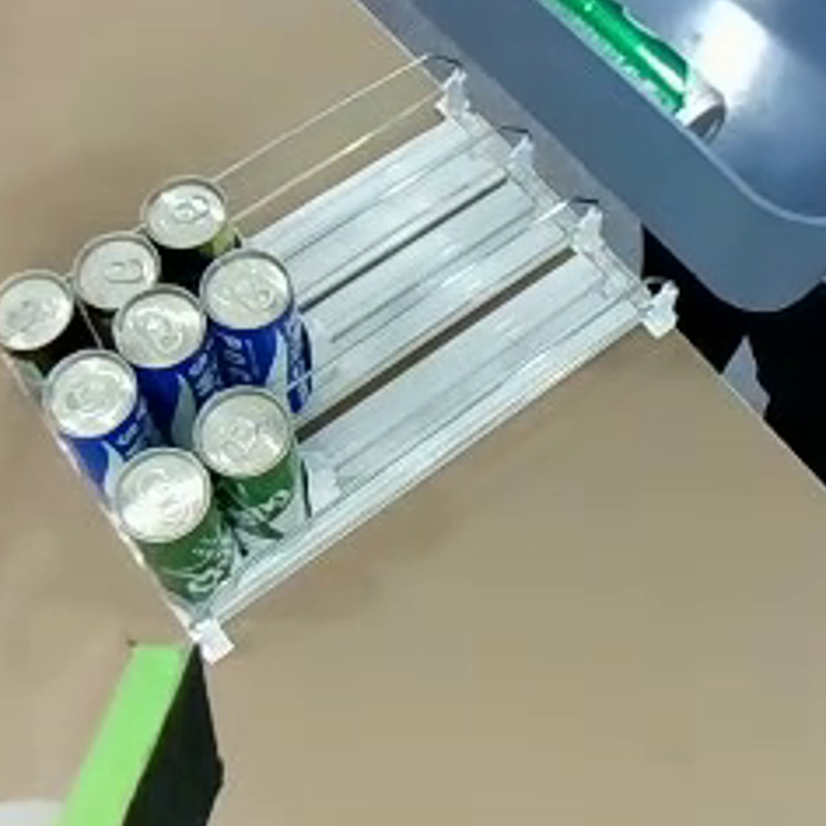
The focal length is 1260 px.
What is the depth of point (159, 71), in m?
0.930
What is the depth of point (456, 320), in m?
0.840
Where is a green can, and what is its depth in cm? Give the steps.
Position in the image: (243, 432)
Endpoints: (215, 479), (297, 447)
Size in the image = sqrt((297 - 215)^2 + (479 - 447)^2) = 88 px
Physical size ≈ 4.6 cm
Depth = focal length * physical size / size in the image = 1260 * 4.6 / 88 = 65.9 cm
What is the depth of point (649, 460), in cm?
80.5
